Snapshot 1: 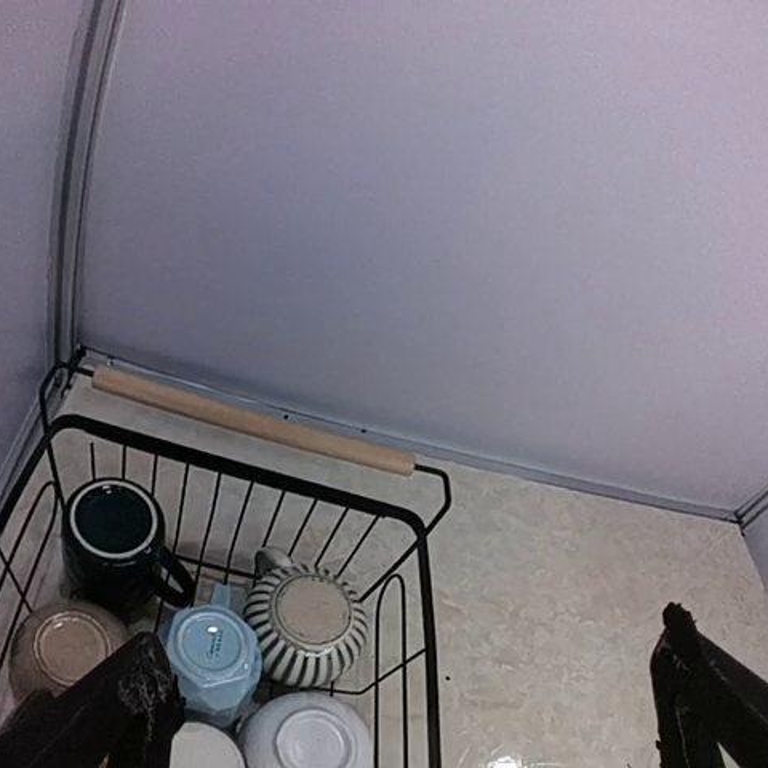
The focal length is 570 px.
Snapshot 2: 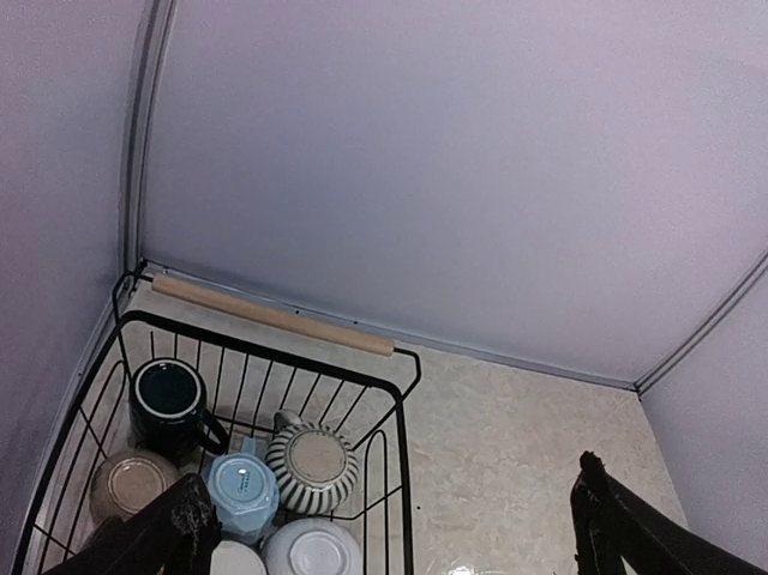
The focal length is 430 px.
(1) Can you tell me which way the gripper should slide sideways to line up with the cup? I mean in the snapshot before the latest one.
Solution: left
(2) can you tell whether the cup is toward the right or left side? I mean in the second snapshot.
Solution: left
